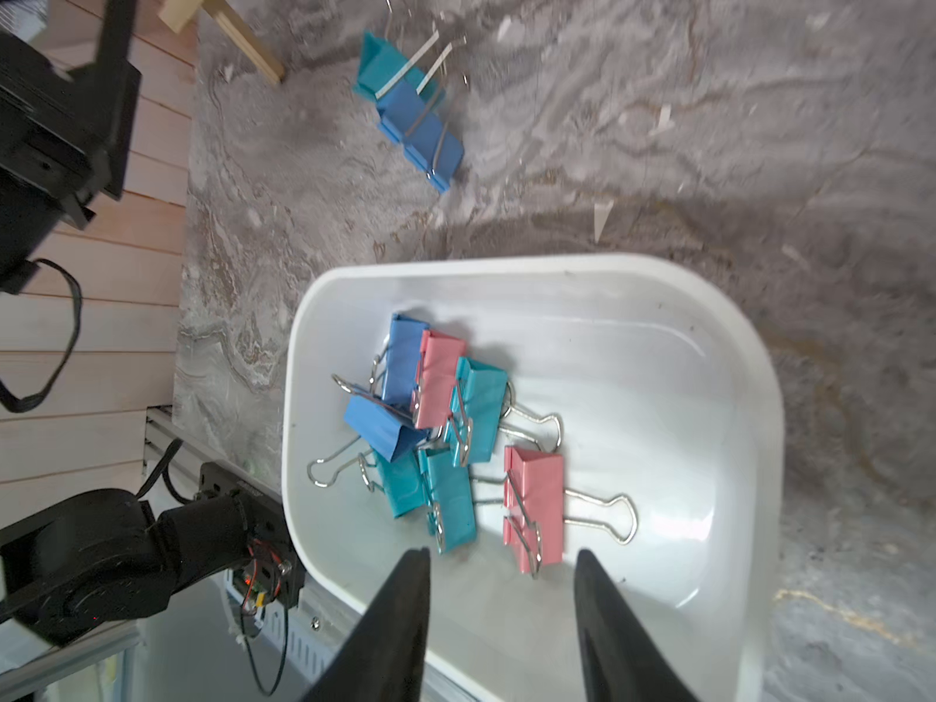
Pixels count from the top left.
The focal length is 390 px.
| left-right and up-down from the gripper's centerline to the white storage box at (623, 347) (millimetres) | 58 right, 1 up |
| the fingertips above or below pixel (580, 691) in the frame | above |
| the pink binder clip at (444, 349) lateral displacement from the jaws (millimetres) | 36 left |
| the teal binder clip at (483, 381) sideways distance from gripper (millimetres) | 12 left |
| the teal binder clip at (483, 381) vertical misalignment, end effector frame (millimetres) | 23 down |
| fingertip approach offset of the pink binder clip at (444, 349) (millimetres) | 142 |
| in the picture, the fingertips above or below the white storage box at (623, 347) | below |
